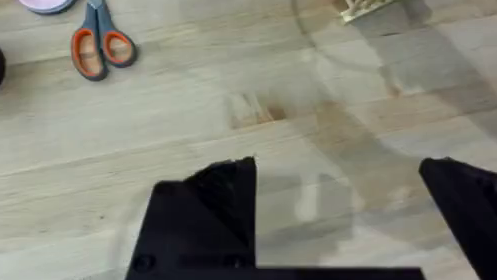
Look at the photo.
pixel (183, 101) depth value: 477 millimetres
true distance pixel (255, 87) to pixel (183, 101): 97 millimetres
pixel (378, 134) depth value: 488 millimetres
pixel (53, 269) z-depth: 434 millimetres
